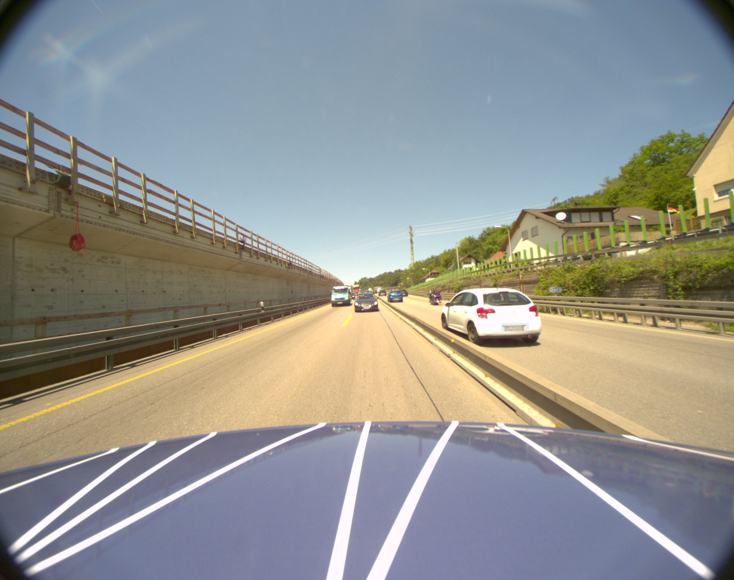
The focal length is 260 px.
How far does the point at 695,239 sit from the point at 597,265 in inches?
141

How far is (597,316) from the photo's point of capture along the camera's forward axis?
12008 mm

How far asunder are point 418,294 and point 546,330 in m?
44.5

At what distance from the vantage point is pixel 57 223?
7002 millimetres

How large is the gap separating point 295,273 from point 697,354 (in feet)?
94.2

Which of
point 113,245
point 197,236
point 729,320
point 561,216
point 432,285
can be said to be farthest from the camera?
point 432,285

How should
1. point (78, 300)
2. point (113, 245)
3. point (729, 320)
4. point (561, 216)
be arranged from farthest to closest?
point (561, 216)
point (113, 245)
point (78, 300)
point (729, 320)

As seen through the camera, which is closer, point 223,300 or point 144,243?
point 144,243

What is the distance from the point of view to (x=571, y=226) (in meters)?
30.1

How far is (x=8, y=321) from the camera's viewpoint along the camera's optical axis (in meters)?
6.69

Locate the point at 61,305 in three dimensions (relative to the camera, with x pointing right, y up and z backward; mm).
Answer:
(-9359, -375, -7871)

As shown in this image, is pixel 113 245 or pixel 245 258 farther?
pixel 245 258

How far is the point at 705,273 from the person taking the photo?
836 cm

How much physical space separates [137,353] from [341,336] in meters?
5.74

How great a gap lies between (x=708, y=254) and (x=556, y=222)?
2668 centimetres

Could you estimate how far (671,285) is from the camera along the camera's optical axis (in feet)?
30.1

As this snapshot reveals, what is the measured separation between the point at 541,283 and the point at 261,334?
16163 millimetres

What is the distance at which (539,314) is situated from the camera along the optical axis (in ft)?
16.6

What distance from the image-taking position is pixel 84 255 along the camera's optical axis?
8.51 meters

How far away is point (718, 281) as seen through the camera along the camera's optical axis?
8094 mm

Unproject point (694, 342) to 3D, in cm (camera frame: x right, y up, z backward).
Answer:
(883, -134, -698)

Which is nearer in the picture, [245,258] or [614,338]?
[614,338]

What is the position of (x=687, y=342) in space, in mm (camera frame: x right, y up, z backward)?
(8592, -1346, -6946)
